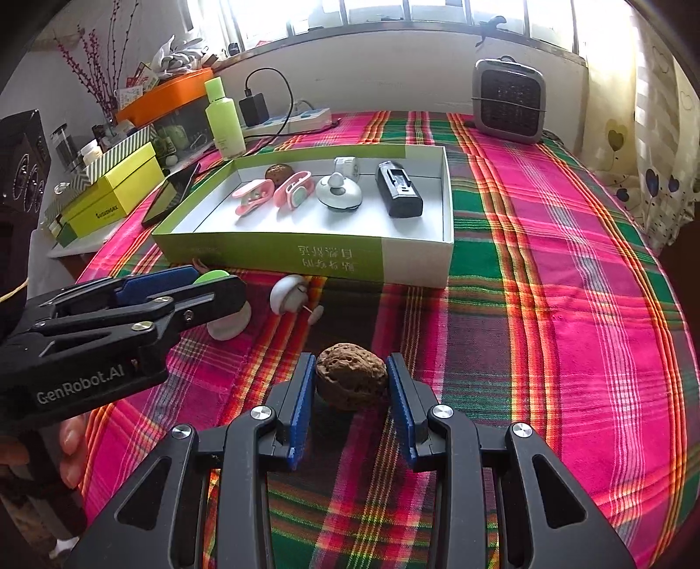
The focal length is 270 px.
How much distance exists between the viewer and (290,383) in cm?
9.4

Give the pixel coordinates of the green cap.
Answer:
[212, 277]

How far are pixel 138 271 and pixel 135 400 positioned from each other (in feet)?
0.524

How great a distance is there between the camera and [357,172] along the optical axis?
0.250 m

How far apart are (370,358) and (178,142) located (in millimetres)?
690

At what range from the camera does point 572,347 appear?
0.111m

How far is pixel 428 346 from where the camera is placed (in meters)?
0.132

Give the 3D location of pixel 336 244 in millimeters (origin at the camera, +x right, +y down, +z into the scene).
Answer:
(-6, -27, 146)

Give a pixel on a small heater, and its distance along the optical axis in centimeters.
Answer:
(510, 101), 26.2 centimeters

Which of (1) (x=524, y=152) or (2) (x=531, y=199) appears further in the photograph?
(1) (x=524, y=152)

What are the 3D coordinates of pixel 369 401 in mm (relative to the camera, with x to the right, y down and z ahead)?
(9, 44, 105)

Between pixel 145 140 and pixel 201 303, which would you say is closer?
pixel 201 303

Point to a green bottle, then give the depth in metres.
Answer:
(224, 123), 0.341 metres

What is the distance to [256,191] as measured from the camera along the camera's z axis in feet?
0.790

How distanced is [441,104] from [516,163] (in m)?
0.347

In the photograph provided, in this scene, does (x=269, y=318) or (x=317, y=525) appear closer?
(x=317, y=525)

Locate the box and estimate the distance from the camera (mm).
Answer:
(271,254), 167 mm

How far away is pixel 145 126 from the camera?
1.356 feet

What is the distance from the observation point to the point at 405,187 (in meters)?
0.193

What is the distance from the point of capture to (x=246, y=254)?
6.82 inches

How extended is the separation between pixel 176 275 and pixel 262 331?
0.220 feet

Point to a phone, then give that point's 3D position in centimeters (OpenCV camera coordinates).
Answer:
(173, 193), at (-26.0, -15.0, 32.0)
